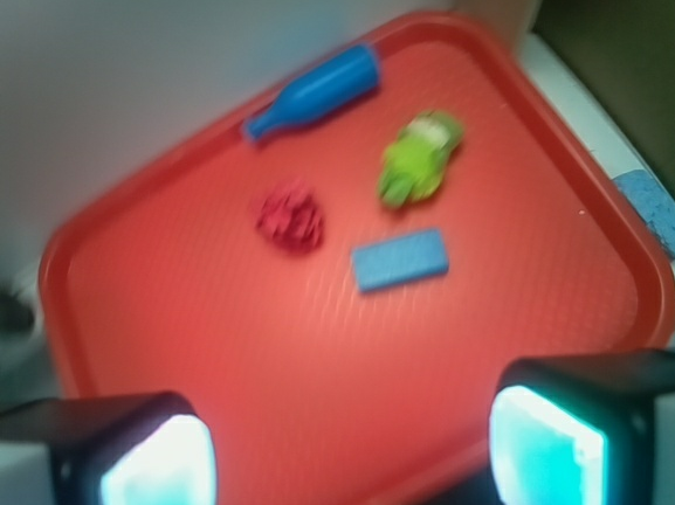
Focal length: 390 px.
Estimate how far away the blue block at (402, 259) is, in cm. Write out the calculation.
True span ≈ 6.2 cm
Opposite edges: (355, 271), (445, 249)
Span in the image = √((445 - 355)² + (271 - 249)²) = 93 px
Distance = focal length × true span / span in the image = 390 × 6.2 / 93 = 26.0 cm
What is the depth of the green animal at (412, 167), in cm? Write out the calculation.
True span ≈ 7.3 cm
Opposite edges: (395, 207), (438, 111)
Span in the image = √((438 - 395)² + (207 - 111)²) = 105 px
Distance = focal length × true span / span in the image = 390 × 7.3 / 105 = 27.1 cm
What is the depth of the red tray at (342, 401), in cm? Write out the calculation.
True span ≈ 31.3 cm
Opposite edges: (227, 115), (465, 474)
Span in the image = √((465 - 227)² + (474 - 115)²) = 431 px
Distance = focal length × true span / span in the image = 390 × 31.3 / 431 = 28.3 cm
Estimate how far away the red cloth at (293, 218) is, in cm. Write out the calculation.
True span ≈ 4.5 cm
Opposite edges: (280, 246), (309, 188)
Span in the image = √((309 - 280)² + (246 - 188)²) = 65 px
Distance = focal length × true span / span in the image = 390 × 4.5 / 65 = 27.0 cm
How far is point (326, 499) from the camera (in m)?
0.25
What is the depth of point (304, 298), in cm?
27.8
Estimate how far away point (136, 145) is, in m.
0.30
